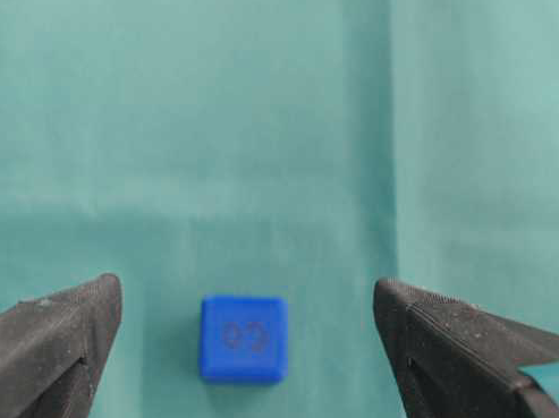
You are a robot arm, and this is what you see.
Q: The blue block — how wide is it in reality?
A: That'd be about 0.038 m.
